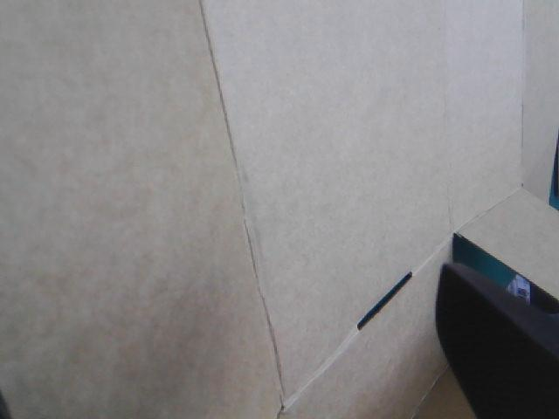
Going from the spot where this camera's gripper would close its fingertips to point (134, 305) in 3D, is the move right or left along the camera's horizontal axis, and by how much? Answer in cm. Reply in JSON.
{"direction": "left", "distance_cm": 4.7}

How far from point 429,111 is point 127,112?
0.621 feet

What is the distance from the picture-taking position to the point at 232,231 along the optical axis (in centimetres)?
16.3

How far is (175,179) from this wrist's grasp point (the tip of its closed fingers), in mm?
53

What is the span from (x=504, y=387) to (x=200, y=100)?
114 mm

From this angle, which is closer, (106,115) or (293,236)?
(106,115)

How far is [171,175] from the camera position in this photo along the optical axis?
141 millimetres

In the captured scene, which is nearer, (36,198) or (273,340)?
(36,198)

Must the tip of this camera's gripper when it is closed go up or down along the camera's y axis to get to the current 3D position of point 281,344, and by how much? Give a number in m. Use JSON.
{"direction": "down", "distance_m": 0.039}

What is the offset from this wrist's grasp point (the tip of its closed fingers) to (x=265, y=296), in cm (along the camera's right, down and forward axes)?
(-0.6, 1.4, 6.1)

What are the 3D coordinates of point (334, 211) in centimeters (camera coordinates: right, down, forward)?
(2.8, 1.1, 20.7)

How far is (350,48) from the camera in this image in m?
0.20

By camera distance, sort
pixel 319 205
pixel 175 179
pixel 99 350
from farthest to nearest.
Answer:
pixel 319 205 > pixel 175 179 > pixel 99 350

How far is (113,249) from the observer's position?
13.1 cm

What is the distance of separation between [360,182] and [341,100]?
45 mm

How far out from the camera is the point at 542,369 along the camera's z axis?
76 millimetres

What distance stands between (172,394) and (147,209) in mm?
71

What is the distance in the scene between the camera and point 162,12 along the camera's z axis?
129 millimetres

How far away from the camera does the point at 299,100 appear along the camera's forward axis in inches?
6.98

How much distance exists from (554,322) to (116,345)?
0.10 meters

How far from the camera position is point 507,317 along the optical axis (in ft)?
0.29

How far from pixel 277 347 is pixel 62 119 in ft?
0.43

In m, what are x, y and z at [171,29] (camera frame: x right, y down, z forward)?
(-0.032, -0.048, 0.132)

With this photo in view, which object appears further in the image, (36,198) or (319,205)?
(319,205)

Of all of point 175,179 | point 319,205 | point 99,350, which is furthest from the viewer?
point 319,205

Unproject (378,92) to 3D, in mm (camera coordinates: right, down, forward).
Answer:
(51, -48, 217)

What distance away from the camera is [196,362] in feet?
0.53
